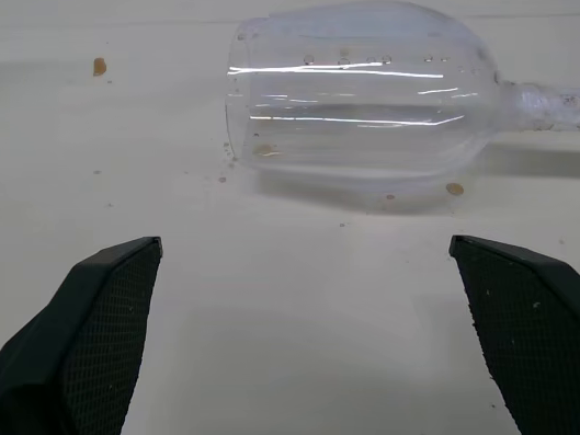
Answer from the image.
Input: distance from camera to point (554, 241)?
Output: 16.6 cm
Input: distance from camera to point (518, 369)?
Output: 8.1 cm
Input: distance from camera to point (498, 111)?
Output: 15.6 cm
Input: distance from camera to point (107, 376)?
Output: 6.9 cm
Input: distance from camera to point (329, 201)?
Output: 18.7 cm
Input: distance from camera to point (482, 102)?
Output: 15.4 cm
